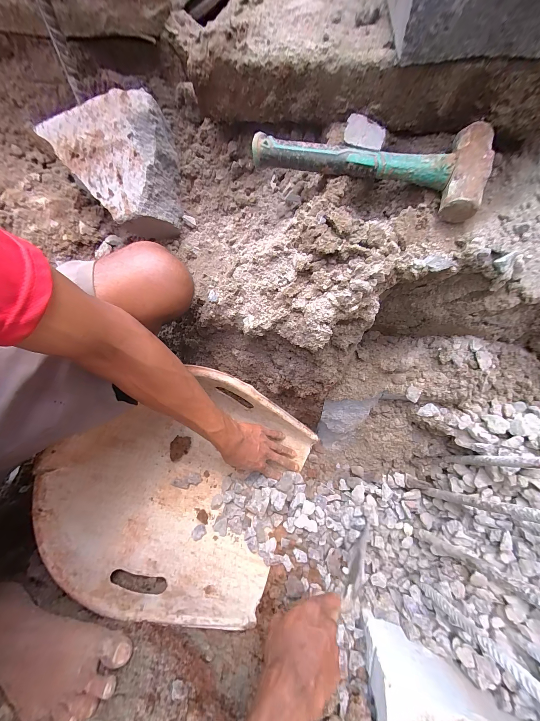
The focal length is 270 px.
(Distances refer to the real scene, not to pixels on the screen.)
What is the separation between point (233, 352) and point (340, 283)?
0.726ft

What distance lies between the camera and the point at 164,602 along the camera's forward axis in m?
0.395

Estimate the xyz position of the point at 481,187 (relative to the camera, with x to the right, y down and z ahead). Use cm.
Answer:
(24.1, -19.7, 30.3)

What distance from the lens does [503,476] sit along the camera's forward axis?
0.387m

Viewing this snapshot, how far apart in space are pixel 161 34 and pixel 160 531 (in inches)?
33.62

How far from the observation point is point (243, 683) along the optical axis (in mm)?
344

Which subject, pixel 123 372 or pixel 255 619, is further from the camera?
pixel 255 619

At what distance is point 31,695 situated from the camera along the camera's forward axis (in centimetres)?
30.1

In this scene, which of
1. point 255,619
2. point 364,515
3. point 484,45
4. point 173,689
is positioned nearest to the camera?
point 484,45

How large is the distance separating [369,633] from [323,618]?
19.1cm

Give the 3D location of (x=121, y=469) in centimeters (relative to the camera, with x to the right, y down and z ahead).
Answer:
(-29.0, 21.4, 51.8)

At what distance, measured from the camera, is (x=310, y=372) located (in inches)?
16.09

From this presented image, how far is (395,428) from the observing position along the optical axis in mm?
497

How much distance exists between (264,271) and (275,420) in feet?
0.970

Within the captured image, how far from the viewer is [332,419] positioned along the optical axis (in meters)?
0.508

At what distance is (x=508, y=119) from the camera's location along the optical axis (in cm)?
31.9

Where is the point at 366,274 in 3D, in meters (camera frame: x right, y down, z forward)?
(0.113, -0.100, 0.310)

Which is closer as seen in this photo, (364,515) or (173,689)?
(173,689)

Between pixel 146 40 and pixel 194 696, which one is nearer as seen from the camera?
pixel 194 696

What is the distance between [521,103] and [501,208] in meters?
0.107

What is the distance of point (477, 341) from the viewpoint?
420 millimetres

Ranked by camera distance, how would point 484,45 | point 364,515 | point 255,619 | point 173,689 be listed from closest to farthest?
point 484,45, point 173,689, point 255,619, point 364,515

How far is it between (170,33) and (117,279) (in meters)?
0.460
